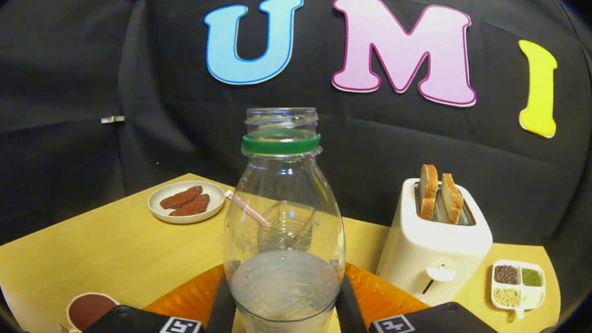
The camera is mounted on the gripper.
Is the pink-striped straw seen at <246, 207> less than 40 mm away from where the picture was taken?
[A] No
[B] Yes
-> [A] No
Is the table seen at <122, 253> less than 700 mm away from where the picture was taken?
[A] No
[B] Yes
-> [B] Yes
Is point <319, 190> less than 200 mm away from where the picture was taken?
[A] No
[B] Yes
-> [B] Yes
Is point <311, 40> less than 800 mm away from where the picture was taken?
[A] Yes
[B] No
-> [A] Yes
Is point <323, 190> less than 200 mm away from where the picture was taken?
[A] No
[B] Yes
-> [B] Yes
